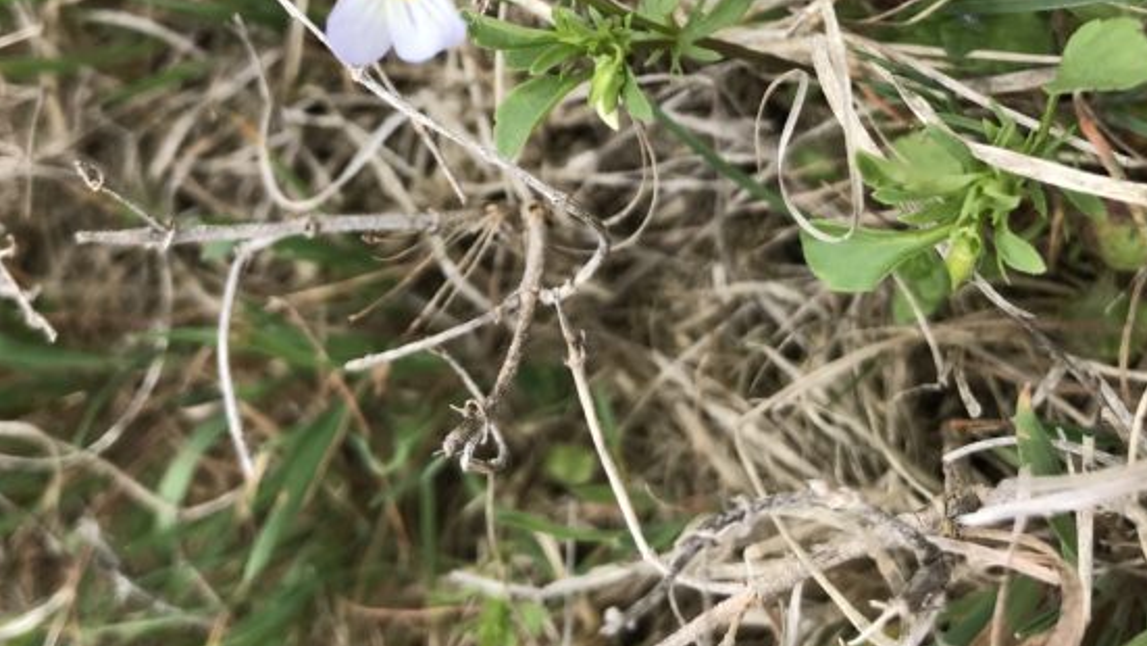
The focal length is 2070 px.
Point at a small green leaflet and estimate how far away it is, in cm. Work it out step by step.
Position in the image: (864, 255)
Opposite edges: (808, 265), (950, 232)
Span in the image = √((950 - 808)² + (265 - 232)²) = 146 px
True span ≈ 1.1 cm
Distance from the camera = focal length × true span / span in the image = 2070 × 1.1 / 146 = 15.6 cm
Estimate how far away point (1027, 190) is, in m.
0.162
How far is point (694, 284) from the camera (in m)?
0.209
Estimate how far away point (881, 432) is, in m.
0.194
